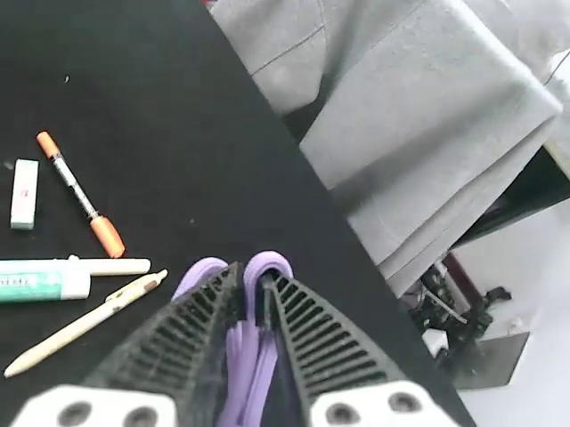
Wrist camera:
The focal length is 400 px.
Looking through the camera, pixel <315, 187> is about 56 cm away.
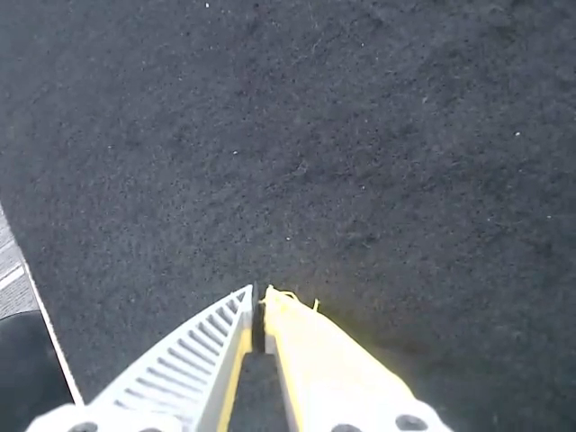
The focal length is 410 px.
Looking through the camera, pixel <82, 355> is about 22 cm away.
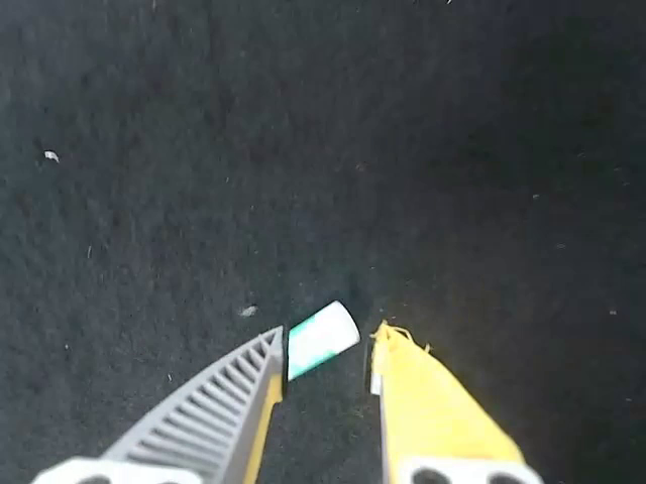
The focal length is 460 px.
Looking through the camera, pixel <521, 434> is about 23 cm away.
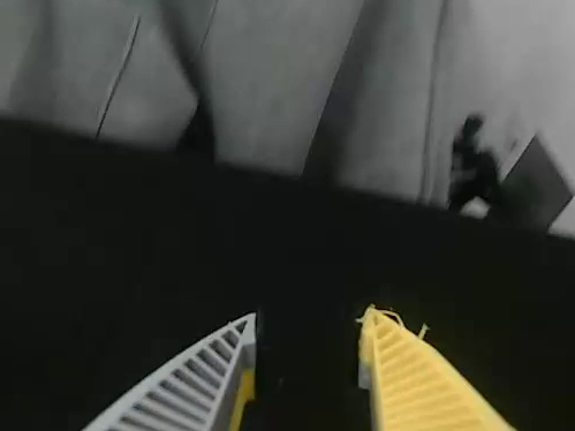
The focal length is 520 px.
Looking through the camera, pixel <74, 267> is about 36 cm away.
